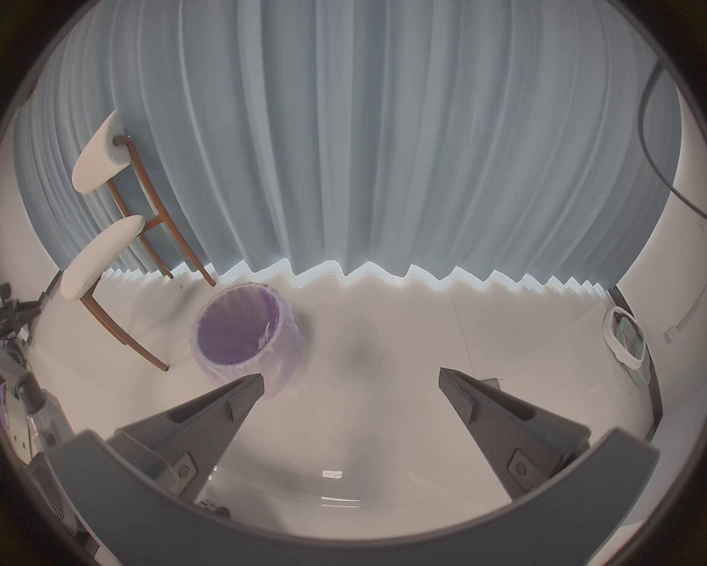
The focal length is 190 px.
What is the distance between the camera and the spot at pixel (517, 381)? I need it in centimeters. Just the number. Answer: 48.4
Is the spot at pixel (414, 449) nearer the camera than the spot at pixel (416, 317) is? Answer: yep
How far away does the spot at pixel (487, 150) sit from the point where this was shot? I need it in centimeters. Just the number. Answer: 39.3
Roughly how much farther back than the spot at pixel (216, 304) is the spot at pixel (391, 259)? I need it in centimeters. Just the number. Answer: 30.8
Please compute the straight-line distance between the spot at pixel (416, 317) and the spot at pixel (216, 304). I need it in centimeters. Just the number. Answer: 64.4
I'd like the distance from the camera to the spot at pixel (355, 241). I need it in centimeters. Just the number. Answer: 67.1
